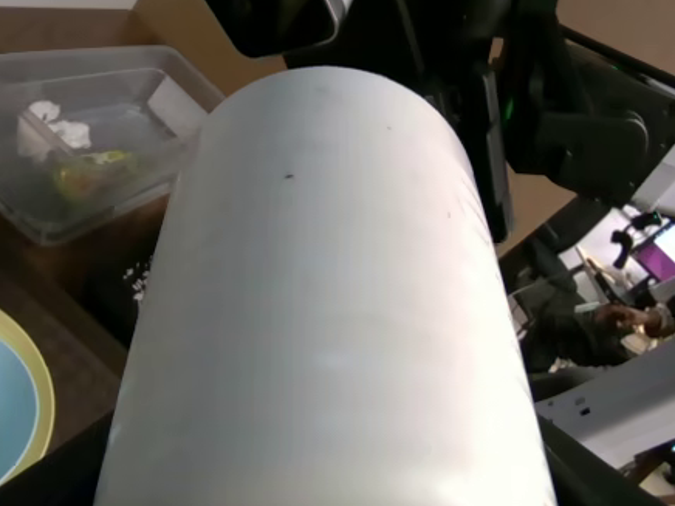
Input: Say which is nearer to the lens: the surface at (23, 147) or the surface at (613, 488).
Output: surface at (613, 488)
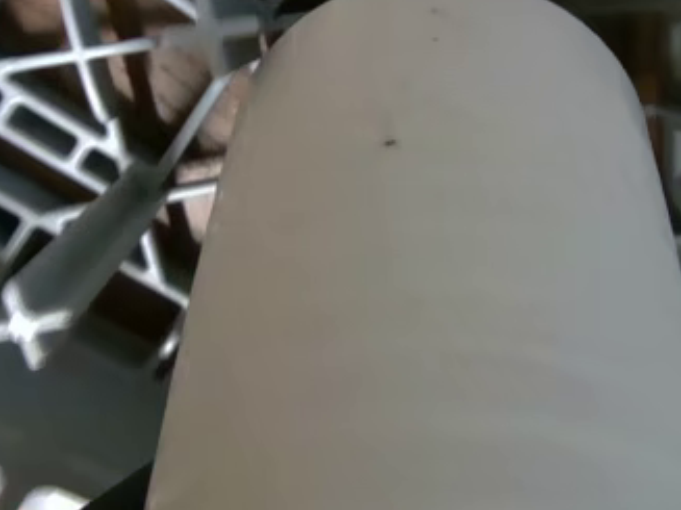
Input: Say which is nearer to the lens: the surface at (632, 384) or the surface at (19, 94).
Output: surface at (632, 384)
